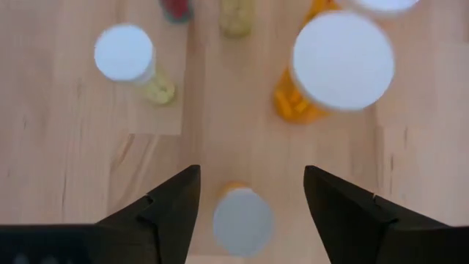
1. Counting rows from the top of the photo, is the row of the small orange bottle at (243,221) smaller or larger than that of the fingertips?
larger
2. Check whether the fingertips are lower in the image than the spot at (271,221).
no
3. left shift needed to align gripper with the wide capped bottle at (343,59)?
no
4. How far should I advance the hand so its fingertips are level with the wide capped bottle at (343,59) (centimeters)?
1.4
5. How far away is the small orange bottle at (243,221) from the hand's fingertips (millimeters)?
21
